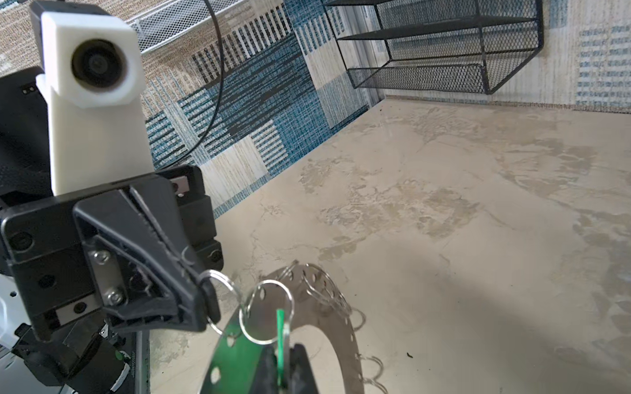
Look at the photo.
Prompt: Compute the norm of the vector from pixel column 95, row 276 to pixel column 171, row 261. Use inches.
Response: That's roughly 2.2 inches.

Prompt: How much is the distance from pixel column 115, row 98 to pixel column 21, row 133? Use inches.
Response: Around 3.8 inches.

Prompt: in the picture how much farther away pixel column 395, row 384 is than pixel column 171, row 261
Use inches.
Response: Around 7.0 inches deeper.

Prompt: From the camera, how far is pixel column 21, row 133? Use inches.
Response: 6.4 inches.

